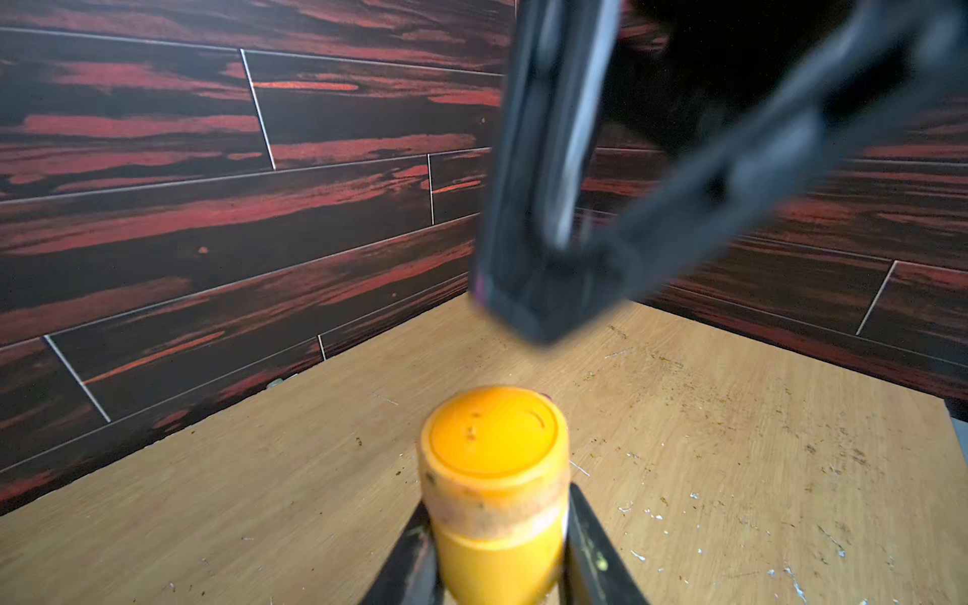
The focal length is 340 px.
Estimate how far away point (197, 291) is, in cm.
38.2
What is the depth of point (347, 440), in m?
0.387
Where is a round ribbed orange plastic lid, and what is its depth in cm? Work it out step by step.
Pixel: (495, 429)
Endpoints: (432, 452), (553, 412)
Span in the image = √((553 − 432)² + (452 − 412)²) = 127 px
True span ≈ 2.7 cm
Depth = focal length × true span / span in the image = 340 × 2.7 / 127 = 7.2 cm
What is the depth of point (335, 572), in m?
0.276
